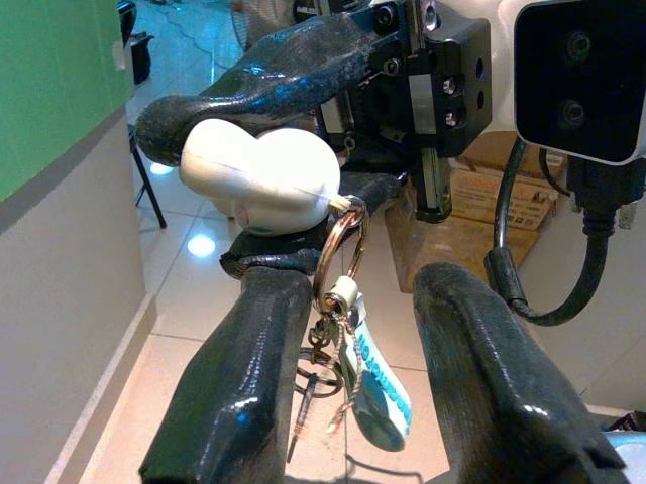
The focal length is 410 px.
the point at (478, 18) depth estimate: 5.4 in
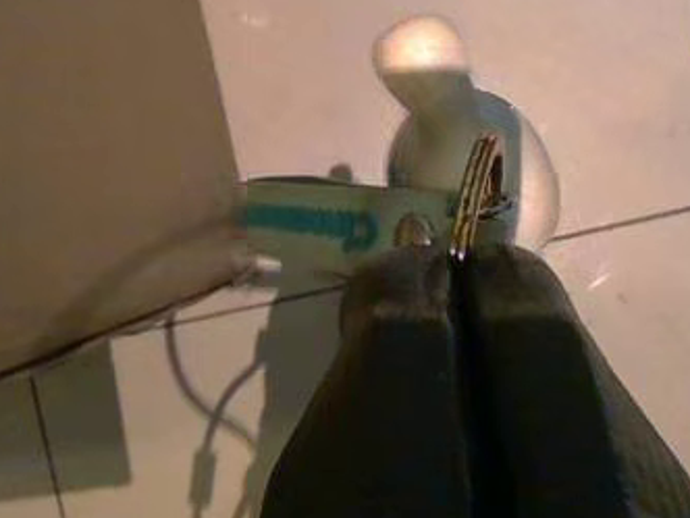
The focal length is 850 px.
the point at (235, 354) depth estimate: 26.1 in
